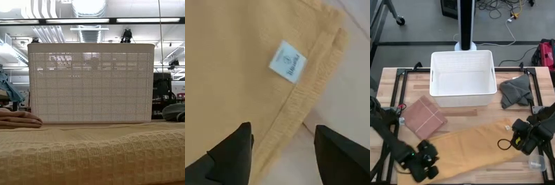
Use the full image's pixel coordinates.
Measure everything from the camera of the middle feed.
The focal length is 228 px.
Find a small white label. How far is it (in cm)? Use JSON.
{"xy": [287, 61], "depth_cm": 21.0}
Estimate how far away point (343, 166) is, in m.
0.076
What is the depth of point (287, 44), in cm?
21.0
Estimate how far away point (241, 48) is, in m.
0.206
